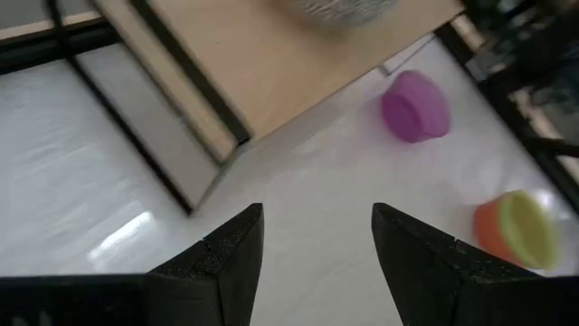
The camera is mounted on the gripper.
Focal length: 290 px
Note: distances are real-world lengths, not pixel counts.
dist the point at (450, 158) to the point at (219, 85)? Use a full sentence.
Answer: The direct distance between the point at (450, 158) and the point at (219, 85) works out to 480 millimetres.
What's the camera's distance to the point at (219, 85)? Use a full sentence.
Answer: The distance between the lens and the point at (219, 85) is 181 millimetres.
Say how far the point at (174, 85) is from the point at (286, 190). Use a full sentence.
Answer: Measured point to point, the point at (174, 85) and the point at (286, 190) are 209 millimetres apart.
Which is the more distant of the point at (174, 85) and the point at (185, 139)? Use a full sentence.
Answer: Between the point at (174, 85) and the point at (185, 139), the more distant from the lens is the point at (185, 139).
